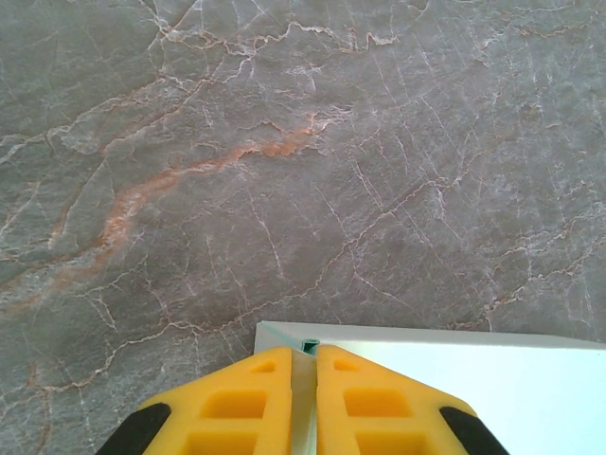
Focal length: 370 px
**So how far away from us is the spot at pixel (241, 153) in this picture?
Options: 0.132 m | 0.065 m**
0.132 m

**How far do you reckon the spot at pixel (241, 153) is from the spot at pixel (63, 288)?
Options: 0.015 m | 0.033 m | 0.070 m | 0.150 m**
0.070 m

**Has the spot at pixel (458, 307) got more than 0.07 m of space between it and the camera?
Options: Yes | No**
Yes

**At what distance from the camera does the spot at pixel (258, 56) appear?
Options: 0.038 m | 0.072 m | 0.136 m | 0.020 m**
0.136 m

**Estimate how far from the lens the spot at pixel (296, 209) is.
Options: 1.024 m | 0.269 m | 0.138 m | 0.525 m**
0.138 m

